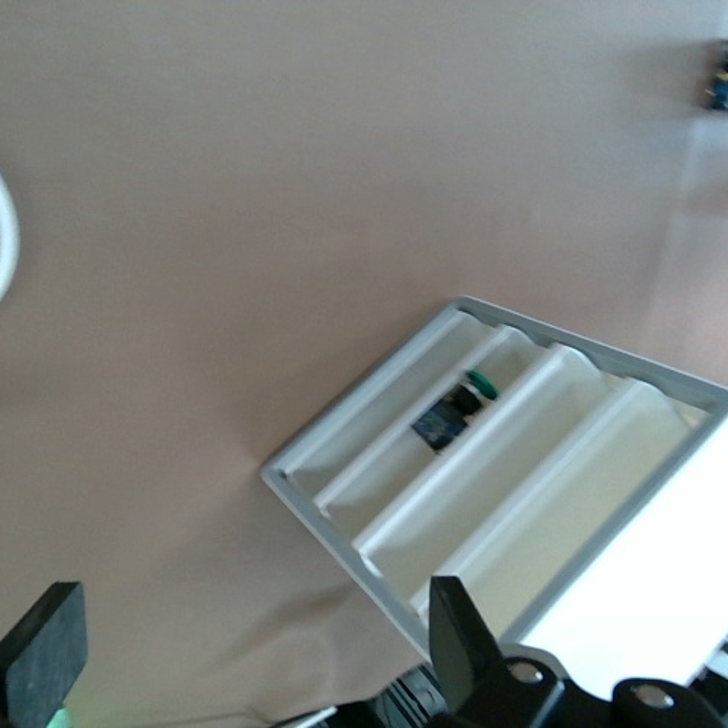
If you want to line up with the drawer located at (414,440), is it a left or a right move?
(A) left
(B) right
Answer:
B
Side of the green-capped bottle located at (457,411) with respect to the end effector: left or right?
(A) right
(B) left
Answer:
A
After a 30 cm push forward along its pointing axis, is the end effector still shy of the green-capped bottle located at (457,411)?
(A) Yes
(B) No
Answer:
A
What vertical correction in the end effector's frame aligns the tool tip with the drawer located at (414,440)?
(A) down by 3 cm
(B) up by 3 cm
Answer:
A
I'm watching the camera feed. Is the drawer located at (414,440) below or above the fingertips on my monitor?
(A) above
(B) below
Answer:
A
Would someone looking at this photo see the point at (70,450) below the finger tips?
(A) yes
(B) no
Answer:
B
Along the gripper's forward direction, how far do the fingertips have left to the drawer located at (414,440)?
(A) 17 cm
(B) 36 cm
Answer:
B
